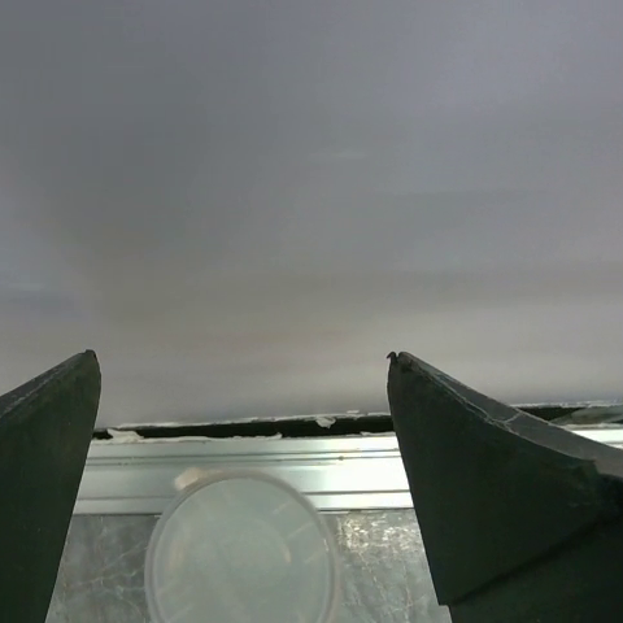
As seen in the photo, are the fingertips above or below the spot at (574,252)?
below

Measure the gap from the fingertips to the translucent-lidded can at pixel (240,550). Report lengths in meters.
roughly 0.068m

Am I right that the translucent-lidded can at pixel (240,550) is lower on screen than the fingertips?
yes

